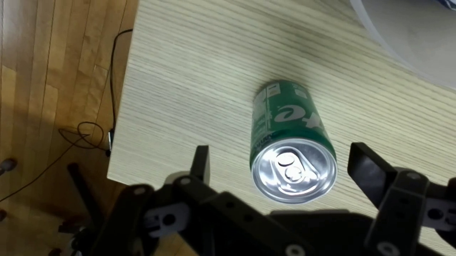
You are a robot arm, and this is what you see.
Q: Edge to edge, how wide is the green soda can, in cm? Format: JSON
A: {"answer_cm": 5}
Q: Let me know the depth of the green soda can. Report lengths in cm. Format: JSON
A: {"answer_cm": 16}
